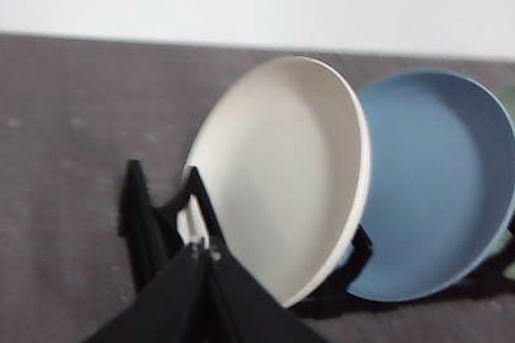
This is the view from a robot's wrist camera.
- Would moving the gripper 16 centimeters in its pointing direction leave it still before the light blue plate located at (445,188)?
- yes
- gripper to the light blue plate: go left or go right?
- right
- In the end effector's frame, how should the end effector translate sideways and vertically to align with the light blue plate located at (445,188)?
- 19.3 centimeters right and 12.1 centimeters down
